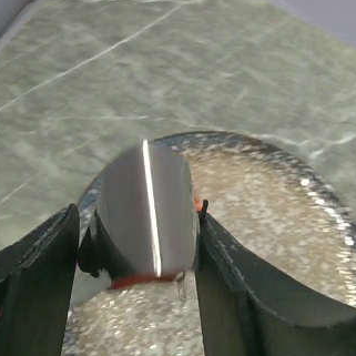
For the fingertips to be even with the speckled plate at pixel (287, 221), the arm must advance 13.3cm.
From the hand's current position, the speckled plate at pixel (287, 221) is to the right.
